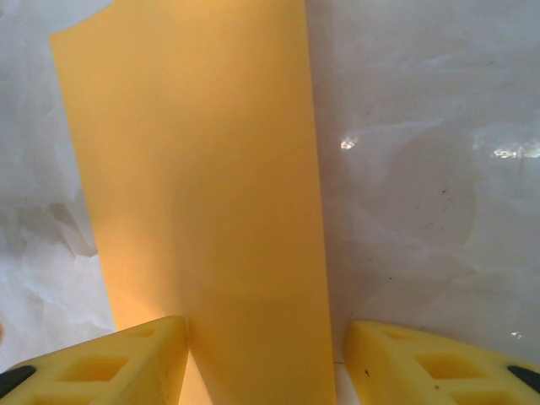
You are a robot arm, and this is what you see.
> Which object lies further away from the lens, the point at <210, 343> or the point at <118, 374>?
point at <210, 343>
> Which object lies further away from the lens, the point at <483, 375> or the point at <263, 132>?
point at <263, 132>
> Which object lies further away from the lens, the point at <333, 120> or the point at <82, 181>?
point at <82, 181>
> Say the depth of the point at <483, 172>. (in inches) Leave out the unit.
2.8
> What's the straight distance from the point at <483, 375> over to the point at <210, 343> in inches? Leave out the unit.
2.9
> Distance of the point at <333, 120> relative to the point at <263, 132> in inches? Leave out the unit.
0.7
